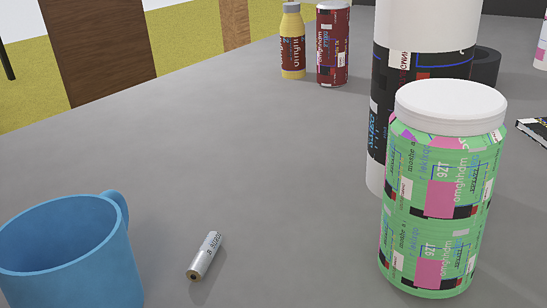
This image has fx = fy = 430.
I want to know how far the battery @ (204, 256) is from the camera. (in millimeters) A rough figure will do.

360

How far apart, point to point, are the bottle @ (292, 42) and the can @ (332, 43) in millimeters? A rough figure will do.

86

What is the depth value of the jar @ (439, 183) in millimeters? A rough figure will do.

270

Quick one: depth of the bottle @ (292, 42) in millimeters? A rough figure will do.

739

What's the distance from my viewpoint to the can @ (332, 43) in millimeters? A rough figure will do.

681

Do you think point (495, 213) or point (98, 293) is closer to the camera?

point (98, 293)

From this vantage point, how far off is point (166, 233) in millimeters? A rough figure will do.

410

